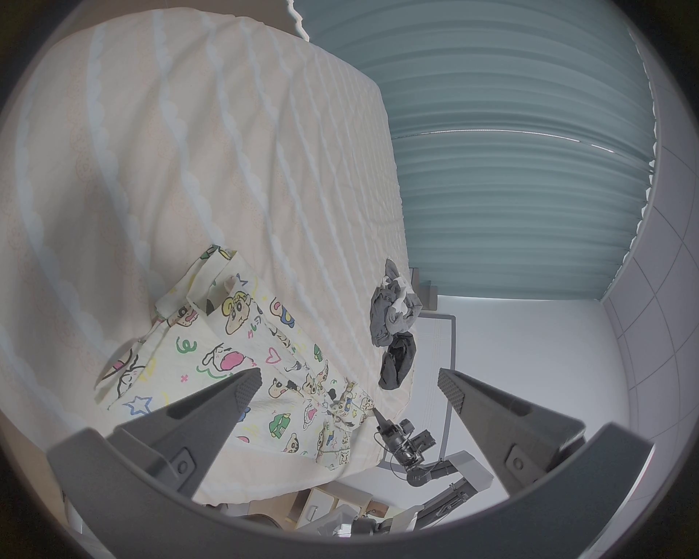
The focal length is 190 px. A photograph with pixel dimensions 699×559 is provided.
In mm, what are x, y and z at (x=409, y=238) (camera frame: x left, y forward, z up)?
(-567, 1718, 382)

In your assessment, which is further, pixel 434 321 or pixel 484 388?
pixel 434 321

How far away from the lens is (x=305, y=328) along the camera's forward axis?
1.042 ft

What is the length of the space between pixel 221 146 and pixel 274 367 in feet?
0.909

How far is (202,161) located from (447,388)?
27.7 centimetres

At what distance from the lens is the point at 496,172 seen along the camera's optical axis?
102.0cm

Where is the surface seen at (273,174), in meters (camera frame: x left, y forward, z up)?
(0.107, 0.235, 0.149)

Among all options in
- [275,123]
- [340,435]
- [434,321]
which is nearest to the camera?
[275,123]

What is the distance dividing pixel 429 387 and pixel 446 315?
2.602 ft

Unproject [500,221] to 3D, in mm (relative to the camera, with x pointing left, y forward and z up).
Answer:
(-1248, 1253, 476)

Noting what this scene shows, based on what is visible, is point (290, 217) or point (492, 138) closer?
point (290, 217)

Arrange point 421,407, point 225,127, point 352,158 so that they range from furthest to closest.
point 421,407 > point 352,158 > point 225,127

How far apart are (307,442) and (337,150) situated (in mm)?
637

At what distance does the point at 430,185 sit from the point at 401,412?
1713 mm

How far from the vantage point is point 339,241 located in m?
0.423

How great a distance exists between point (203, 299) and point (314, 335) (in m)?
0.223

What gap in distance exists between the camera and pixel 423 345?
1.681 metres

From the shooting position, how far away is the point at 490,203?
119.5 centimetres

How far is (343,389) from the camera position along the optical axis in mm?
422

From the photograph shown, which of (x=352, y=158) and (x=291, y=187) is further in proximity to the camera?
(x=352, y=158)

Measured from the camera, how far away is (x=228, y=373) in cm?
16.6

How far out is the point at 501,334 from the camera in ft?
4.982

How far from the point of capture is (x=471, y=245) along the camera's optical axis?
1520 millimetres
